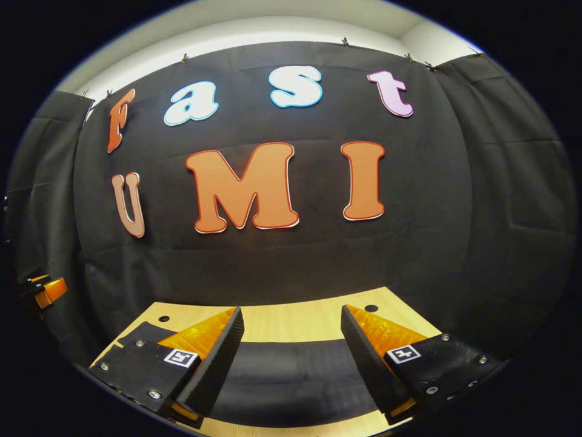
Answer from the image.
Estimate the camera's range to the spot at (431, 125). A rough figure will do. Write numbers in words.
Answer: sixty-five centimetres
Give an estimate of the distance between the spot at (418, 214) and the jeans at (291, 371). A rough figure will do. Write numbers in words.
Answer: eighty-two centimetres
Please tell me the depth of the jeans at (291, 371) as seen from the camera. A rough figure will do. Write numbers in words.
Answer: thirty-six centimetres
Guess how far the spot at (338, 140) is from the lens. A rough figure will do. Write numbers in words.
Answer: sixty-three centimetres
